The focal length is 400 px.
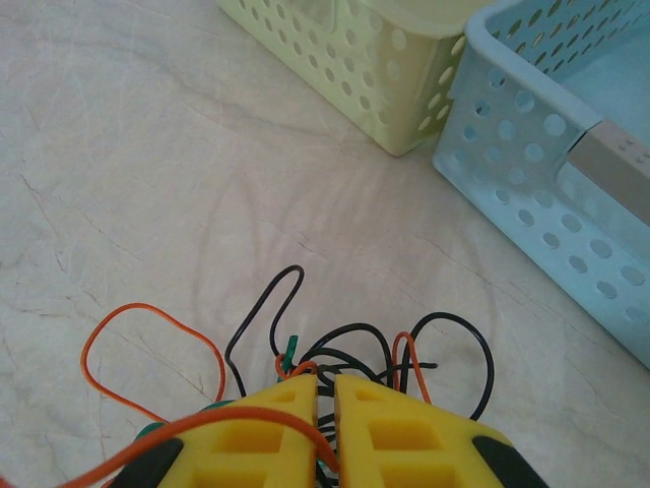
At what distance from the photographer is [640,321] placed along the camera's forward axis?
0.161m

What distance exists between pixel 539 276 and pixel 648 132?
0.445ft

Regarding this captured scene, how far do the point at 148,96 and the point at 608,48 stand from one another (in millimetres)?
308

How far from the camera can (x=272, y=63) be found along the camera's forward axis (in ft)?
0.864

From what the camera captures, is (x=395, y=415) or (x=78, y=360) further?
(x=78, y=360)

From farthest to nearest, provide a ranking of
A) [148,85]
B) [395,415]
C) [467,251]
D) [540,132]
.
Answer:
1. [148,85]
2. [467,251]
3. [540,132]
4. [395,415]

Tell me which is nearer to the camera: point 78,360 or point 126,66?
point 78,360

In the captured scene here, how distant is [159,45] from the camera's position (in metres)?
0.267

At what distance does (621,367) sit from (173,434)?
0.637 feet

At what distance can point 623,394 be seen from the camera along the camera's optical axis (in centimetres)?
17.0

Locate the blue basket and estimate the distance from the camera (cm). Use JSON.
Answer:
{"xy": [569, 122], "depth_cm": 13.2}

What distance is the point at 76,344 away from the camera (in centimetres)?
16.9

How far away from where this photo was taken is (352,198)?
213 mm

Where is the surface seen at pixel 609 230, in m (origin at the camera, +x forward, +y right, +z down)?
(0.148, 0.109, -0.006)

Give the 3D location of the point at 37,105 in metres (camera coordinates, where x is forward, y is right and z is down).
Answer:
(0.235, -0.168, -0.083)

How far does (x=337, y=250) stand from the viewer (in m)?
0.197

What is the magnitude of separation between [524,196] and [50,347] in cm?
21.5

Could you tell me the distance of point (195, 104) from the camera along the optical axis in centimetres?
24.2
